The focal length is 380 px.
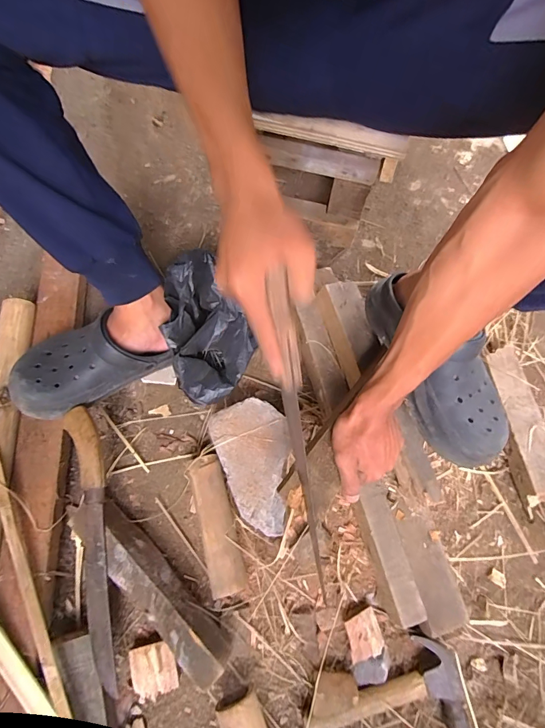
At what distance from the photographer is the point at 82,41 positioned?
1.158 feet

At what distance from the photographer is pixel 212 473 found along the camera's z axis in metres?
0.55

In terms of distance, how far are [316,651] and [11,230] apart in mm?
885

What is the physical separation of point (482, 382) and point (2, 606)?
0.67 m

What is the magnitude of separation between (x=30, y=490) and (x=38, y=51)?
0.51 m

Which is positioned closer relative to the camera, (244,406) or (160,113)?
(244,406)

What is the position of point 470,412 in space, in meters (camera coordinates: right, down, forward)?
(0.240, 0.058, 0.459)

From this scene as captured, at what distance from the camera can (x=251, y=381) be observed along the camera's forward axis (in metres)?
0.65

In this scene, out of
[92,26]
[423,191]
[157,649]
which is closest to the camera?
[92,26]

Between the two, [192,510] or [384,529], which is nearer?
[384,529]

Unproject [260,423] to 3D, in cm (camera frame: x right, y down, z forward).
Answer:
(-1.7, 8.7, 55.5)

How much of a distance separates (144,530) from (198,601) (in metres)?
0.12

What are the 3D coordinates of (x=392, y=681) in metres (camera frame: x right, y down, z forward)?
(0.161, 0.424, 0.506)

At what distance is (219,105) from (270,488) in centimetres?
43.7

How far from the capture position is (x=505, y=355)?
2.050 feet

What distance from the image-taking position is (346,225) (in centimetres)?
66.8

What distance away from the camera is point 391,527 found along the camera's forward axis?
52.7 cm

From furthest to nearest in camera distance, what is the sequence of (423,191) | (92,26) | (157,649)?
(423,191)
(157,649)
(92,26)

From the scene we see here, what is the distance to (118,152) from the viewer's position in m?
0.80

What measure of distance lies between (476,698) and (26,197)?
33.13 inches

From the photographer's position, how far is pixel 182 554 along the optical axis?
21.98 inches

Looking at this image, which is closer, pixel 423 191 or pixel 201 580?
pixel 201 580

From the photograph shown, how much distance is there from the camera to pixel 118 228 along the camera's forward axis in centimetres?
48.4
